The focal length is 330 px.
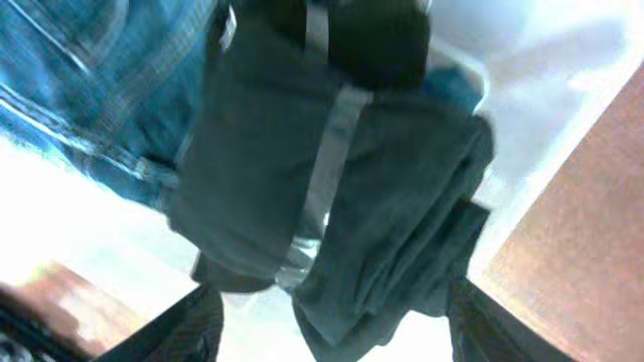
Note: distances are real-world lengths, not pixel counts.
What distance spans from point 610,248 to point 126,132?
0.406 metres

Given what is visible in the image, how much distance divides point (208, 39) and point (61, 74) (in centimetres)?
9.2

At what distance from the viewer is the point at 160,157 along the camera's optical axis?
0.751 ft

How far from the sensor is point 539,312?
0.304m

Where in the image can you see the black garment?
[332,171]

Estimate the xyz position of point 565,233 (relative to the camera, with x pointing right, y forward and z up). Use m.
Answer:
(0.221, 0.291, -0.049)

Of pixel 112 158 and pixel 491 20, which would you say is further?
pixel 491 20

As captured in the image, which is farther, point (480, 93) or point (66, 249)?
point (66, 249)

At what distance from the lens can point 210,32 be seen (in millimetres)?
216

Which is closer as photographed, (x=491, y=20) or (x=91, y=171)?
(x=91, y=171)

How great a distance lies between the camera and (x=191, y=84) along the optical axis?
22.5 cm

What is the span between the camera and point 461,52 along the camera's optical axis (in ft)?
0.905

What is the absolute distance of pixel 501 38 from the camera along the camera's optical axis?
0.892 ft

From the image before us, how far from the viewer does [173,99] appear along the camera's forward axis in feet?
0.740

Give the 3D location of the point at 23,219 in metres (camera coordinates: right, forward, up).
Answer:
(-0.328, 0.359, -0.044)

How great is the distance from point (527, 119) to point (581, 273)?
0.150 metres

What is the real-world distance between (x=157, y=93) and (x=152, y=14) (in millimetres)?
50

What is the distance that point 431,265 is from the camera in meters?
0.163
